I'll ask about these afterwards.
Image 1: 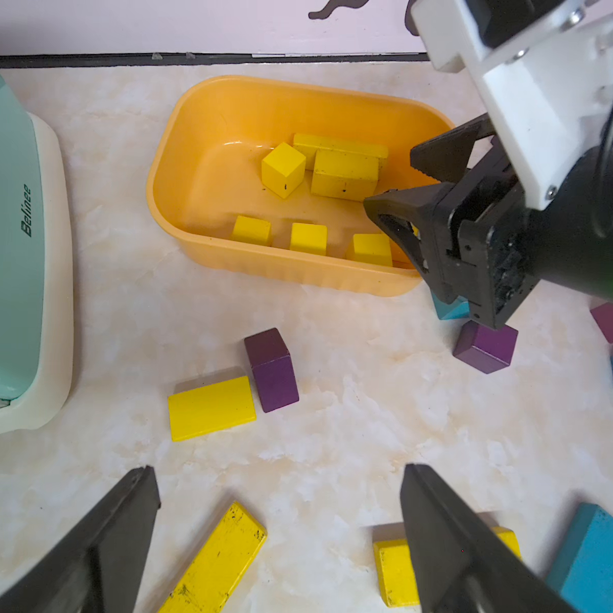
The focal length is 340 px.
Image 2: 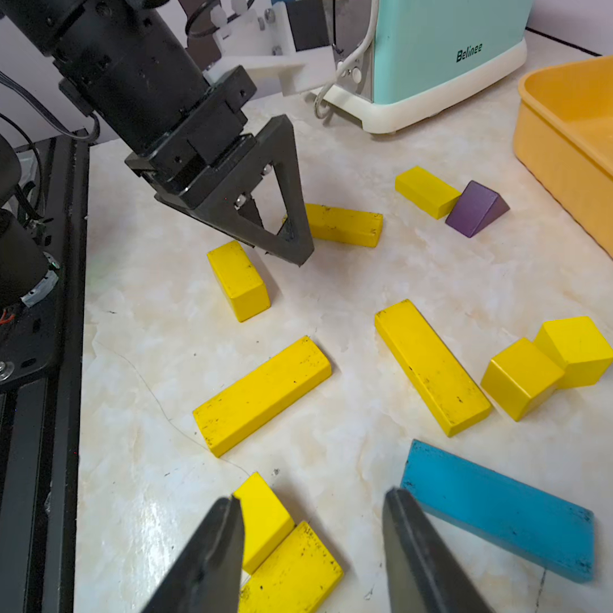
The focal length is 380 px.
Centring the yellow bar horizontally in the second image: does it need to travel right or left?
left
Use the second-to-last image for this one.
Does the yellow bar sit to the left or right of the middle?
left
